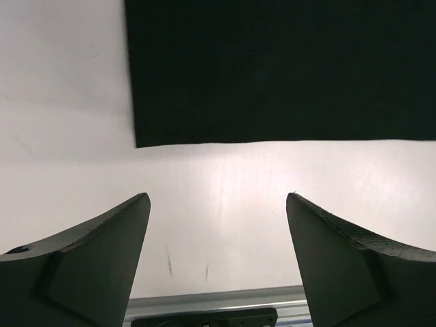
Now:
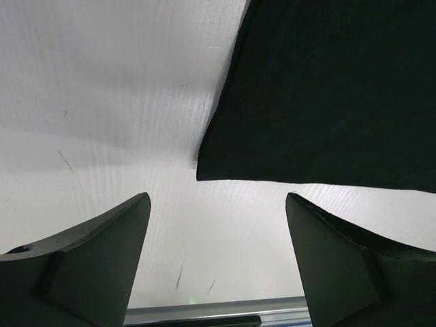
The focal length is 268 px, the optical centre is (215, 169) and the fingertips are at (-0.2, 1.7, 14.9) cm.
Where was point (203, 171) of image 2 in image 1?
[141, 138]
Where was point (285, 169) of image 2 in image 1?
[224, 129]
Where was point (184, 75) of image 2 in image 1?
[91, 47]
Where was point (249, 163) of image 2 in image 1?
[183, 125]
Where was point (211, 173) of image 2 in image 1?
[150, 140]
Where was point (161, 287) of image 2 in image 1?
[154, 275]
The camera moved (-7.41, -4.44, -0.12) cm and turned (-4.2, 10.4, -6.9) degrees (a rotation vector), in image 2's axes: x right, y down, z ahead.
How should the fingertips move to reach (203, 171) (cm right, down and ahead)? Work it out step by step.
Same point in image 1: (141, 138)
Lens distortion: small
Corrected for the turn = (141, 138) rotated by (4.2, -10.4, 6.9) degrees = (90, 102)
Shift in x = 90 - 203 = -113 px
Pixels from centre = 90 - 215 = -125 px
Depth = (focal length * move right - pixels from centre * move ahead) / shift = (268 * (-7.41) - (-125) * (-0.12)) / (-113) = (-1985.88 - 15) / (-113) = -2000.88 / (-113) = 17.7 cm
Right of the camera = (x - centre x) * depth / focal length = (203 - 215) * 17.7 / 268 = -0.8 cm
Down from the camera = (y - centre y) * depth / focal length = (171 - 169) * 17.7 / 268 = 0.1 cm
From the fingertips = (right, down, depth) - fingertips = (-0.8, 0.1, 17.7) - (-0.2, 1.7, 14.9) = (-0.6, -1.6, 2.8) cm
Would the fingertips close on that exact spot? no
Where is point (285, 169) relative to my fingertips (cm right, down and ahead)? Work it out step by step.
Same point in image 1: (224, 129)
Lens distortion: small
Corrected for the turn = (224, 129) rotated by (4.2, -10.4, 6.9) degrees = (181, 107)
Shift in x = 181 - 285 = -104 px
Pixels from centre = 181 - 215 = -34 px
Depth = (focal length * move right - pixels from centre * move ahead) / shift = (268 * (-7.41) - (-34) * (-0.12)) / (-104) = (-1985.88 - 4.08) / (-104) = -1989.96 / (-104) = 19.1 cm
Right of the camera = (x - centre x) * depth / focal length = (285 - 215) * 19.1 / 268 = 5.0 cm
Down from the camera = (y - centre y) * depth / focal length = (169 - 169) * 19.1 / 268 = 0.0 cm
From the fingertips = (right, down, depth) - fingertips = (5.0, 0.0, 19.1) - (-0.2, 1.7, 14.9) = (5.2, -1.7, 4.2) cm
Would the fingertips close on that exact spot? no
